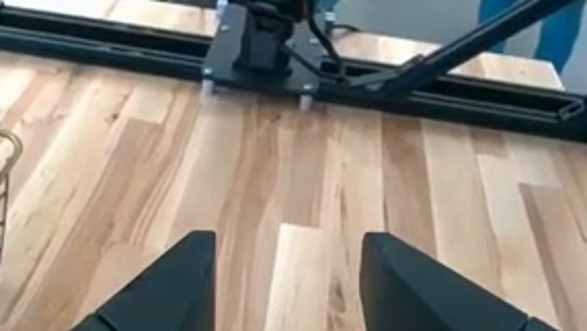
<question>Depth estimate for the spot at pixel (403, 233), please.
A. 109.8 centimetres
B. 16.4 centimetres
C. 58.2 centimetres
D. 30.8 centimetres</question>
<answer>C. 58.2 centimetres</answer>
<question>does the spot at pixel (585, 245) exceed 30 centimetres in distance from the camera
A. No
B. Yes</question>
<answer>B. Yes</answer>
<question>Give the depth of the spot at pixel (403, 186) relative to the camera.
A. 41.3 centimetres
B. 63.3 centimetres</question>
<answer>B. 63.3 centimetres</answer>
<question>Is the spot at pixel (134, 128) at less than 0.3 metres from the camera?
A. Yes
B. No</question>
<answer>B. No</answer>
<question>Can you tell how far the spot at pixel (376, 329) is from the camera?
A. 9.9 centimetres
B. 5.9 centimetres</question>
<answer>A. 9.9 centimetres</answer>
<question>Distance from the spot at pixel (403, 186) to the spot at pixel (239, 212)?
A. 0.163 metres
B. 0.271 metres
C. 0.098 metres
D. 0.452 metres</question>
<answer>A. 0.163 metres</answer>
